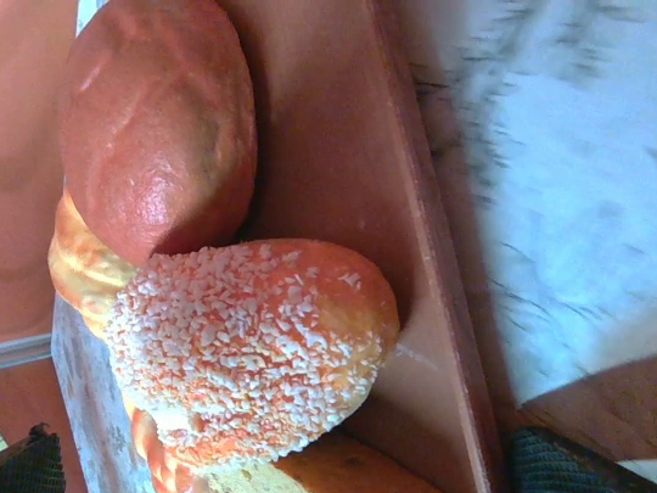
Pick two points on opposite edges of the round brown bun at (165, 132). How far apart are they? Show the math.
Actual size ≈ 5.8 cm
Endpoints: (60, 132), (254, 132)
Size in the image = 254 − 60 = 194 px
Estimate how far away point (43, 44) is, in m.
0.375
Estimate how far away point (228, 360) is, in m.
0.103
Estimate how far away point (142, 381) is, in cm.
11.1
